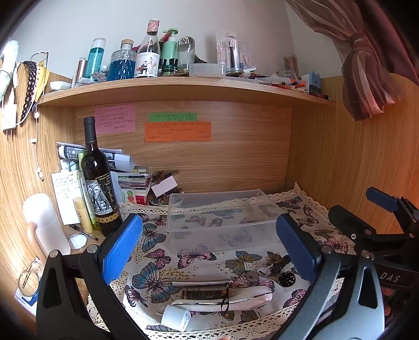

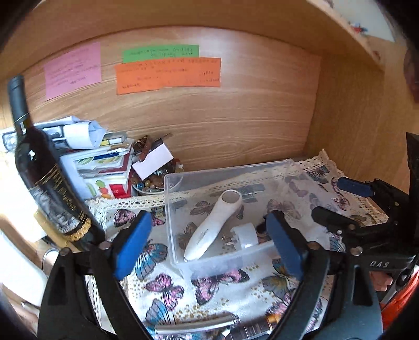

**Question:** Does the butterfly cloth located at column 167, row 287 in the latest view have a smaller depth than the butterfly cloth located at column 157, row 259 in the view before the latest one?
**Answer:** Yes

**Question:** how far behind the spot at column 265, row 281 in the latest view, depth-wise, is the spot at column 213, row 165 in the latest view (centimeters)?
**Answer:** 23.1

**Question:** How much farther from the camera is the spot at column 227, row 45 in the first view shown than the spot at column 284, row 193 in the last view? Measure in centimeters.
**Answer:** 5.4

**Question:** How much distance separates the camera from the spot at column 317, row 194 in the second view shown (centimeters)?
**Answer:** 23.7

